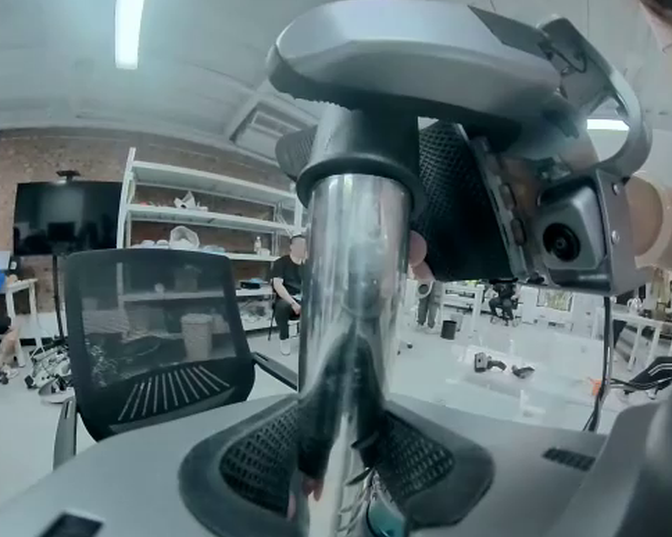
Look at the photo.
(1) Can you tell how far the surface at (283, 246) is from the camera in metres? Answer in JSON.
Solution: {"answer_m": 3.60}
(2) Range to the surface at (464, 332) in metres? Answer in JSON.
Solution: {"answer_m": 3.67}
(3) Tell me which of the surface at (508, 393) and the surface at (213, 160) sits nearer to the lens. Answer in JSON.
Solution: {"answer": "surface at (508, 393)"}
(4) Find the distance between the surface at (508, 393) and the surface at (225, 197). (in metres) Answer in JSON.
Solution: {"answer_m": 3.81}
(5) hey which is further back, the surface at (276, 224) or the surface at (172, 215)
Answer in JSON.
Solution: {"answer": "surface at (276, 224)"}
(6) I want to know how far the surface at (225, 197) is from the camera. (in metres) Answer in JSON.
Solution: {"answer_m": 2.89}
